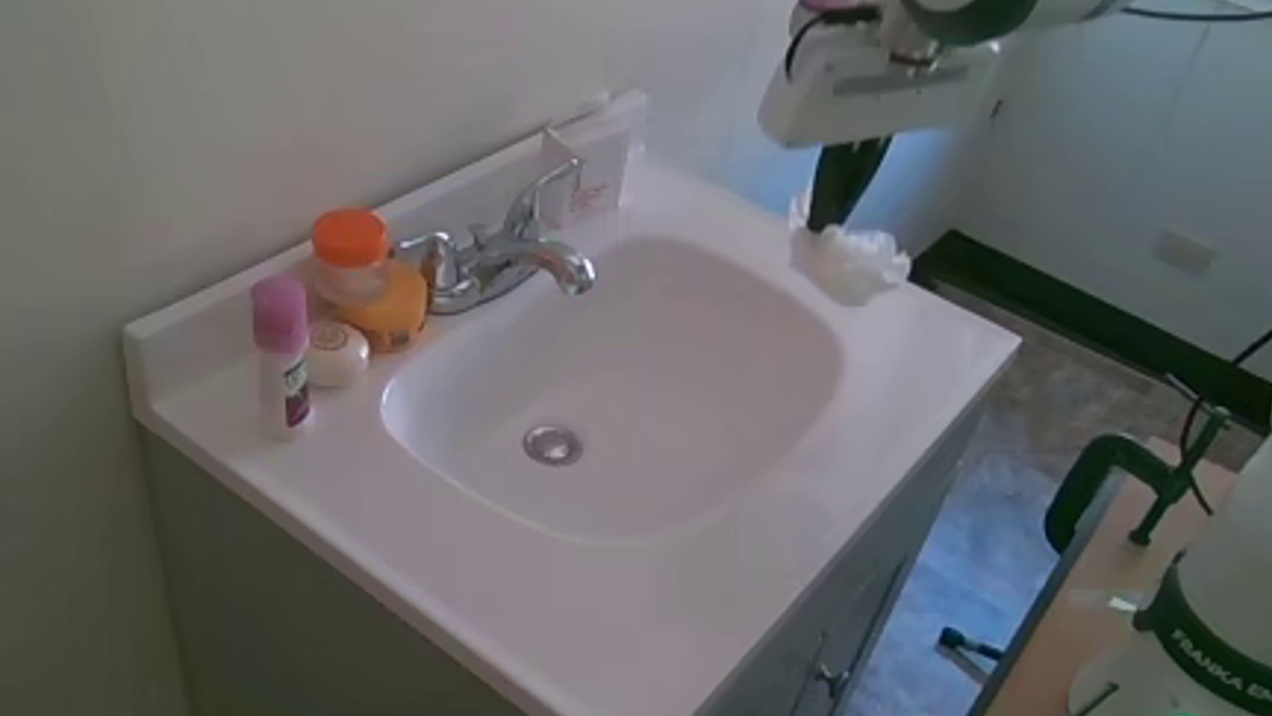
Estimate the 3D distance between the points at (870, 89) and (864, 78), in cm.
1.2
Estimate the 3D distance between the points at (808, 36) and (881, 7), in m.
0.056
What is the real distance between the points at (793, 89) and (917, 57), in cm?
9.4
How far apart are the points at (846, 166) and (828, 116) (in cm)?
7.0
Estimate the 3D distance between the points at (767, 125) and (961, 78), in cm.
17.1
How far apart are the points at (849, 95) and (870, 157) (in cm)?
8.3
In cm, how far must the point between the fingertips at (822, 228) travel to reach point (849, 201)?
3.4
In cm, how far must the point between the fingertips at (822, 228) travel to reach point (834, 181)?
5.4
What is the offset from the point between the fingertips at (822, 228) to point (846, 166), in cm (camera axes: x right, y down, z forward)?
0.6, -3.6, -5.8
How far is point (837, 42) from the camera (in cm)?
78.0
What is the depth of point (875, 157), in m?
0.890
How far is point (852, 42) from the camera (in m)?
0.786
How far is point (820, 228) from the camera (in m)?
0.926
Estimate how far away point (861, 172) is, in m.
0.892
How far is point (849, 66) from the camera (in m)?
0.791
